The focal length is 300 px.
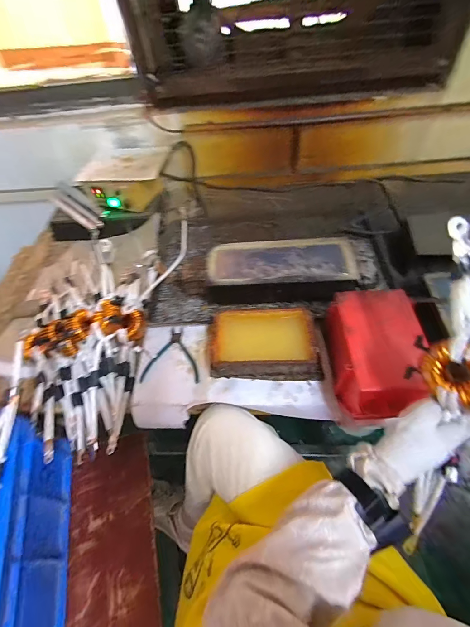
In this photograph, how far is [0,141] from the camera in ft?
3.353

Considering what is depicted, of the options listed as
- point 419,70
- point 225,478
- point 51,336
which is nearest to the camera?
point 225,478

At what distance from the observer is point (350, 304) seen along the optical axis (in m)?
0.572

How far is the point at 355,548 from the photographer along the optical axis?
298 millimetres

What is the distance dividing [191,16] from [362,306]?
92.9cm

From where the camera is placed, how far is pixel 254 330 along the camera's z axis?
0.632m

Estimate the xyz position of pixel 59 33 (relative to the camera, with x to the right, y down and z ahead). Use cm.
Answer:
(-56.7, -90.6, 96.4)

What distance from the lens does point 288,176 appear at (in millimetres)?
1053

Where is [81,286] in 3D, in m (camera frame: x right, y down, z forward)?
(-0.366, -0.065, 0.708)

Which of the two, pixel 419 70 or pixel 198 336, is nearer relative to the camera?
pixel 198 336

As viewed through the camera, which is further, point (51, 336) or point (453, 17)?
point (453, 17)

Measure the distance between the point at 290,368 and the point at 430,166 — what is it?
3.185 ft

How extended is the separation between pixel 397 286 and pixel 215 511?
0.636 m

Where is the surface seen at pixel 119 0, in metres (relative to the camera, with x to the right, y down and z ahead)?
(-0.314, -0.850, 0.808)

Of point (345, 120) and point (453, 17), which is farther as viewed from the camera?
point (345, 120)

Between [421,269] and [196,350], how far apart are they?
60.5 cm

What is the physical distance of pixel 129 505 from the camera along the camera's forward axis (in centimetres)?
60.1

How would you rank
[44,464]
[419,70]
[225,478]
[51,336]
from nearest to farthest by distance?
[225,478] → [44,464] → [51,336] → [419,70]

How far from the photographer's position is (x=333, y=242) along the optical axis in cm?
72.6

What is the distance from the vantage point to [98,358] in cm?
61.9

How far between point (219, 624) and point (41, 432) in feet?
1.676

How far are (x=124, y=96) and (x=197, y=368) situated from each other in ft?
3.177

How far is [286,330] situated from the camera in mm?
630
